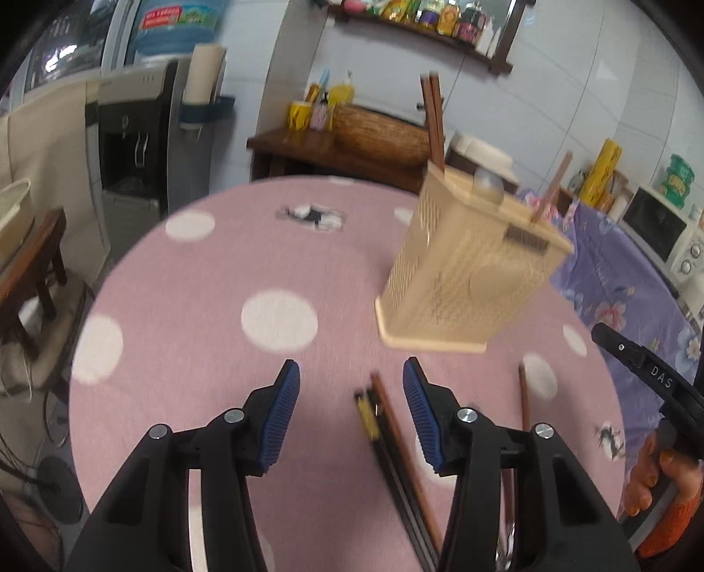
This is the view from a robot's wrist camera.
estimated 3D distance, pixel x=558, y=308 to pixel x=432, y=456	522 millimetres
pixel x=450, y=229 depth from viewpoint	164 millimetres
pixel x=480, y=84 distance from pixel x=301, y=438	1282 millimetres
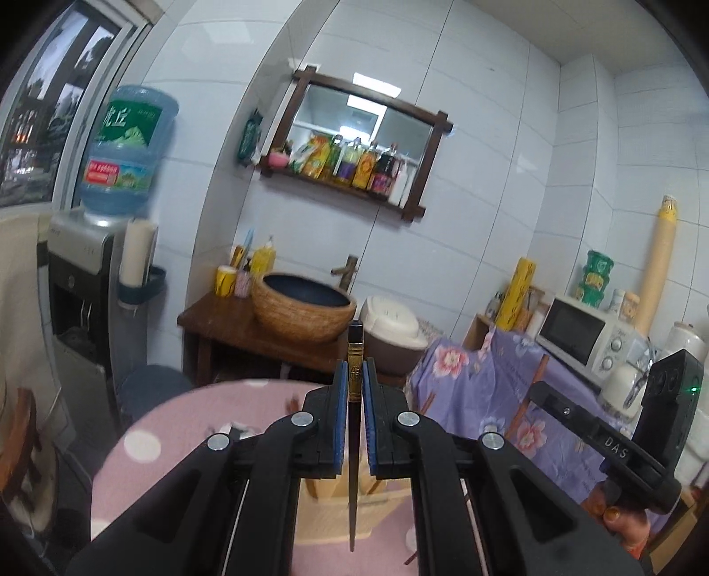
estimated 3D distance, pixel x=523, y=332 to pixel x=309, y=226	1093 millimetres
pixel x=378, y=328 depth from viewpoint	813 millimetres
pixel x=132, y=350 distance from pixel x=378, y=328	867 millimetres
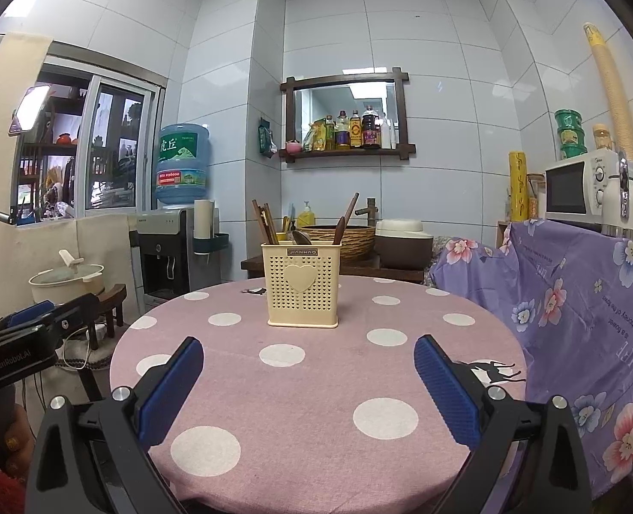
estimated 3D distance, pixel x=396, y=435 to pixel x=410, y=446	21 millimetres
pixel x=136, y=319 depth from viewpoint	1072 millimetres
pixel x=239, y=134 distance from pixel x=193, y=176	305 millimetres
